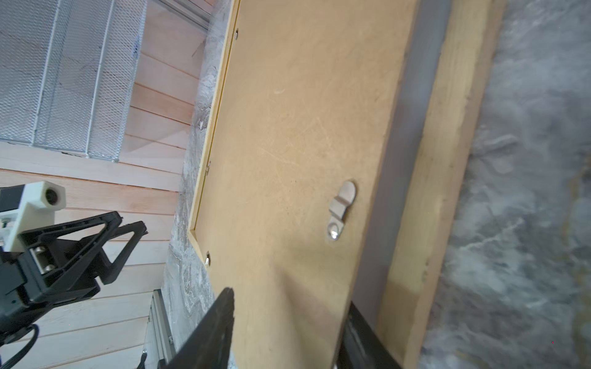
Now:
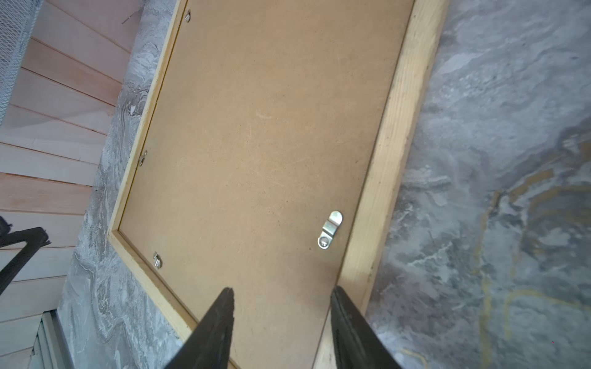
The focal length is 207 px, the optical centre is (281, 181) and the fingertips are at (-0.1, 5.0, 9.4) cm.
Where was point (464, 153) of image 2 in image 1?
[539, 100]
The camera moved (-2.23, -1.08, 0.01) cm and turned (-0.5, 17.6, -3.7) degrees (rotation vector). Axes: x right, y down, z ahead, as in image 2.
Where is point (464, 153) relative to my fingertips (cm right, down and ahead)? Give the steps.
Match in image 1: (539, 100)
Lens distortion: small
Corrected for the turn = (539, 100) rotated by (0.5, -17.6, 3.7) degrees = (422, 129)
Disparity in x = 422 - 464 = -42 px
Pixels from centre = 422 - 281 = 141 px
Depth = (focal length * move right - pixels from centre * move ahead) / disparity = (207 * (-2.23) - 141 * 0.01) / (-42) = (-461.61 - 1.41) / (-42) = -463.02 / (-42) = 11.0 cm
Right of the camera = (x - centre x) * depth / focal length = (464 - 281) * 11.0 / 207 = 9.7 cm
Down from the camera = (y - centre y) * depth / focal length = (153 - 181) * 11.0 / 207 = -1.5 cm
Offset = (right, down, depth) - fingertips = (9.7, -1.5, 11.0) - (-0.1, 5.0, 9.4) = (9.8, -6.5, 1.6) cm
Between the fingers? no
